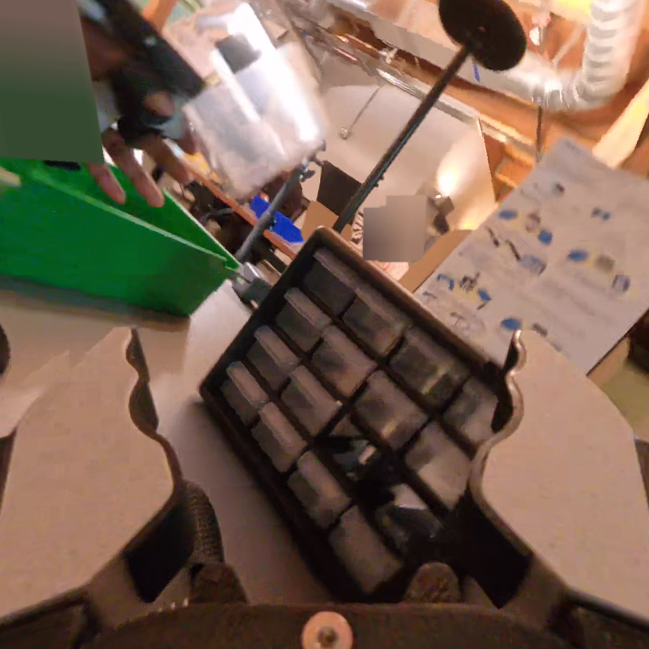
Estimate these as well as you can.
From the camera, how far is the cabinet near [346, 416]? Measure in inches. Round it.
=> Roughly 14in
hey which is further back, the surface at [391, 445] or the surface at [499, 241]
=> The surface at [499, 241]
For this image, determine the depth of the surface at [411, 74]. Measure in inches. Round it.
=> Roughly 175in
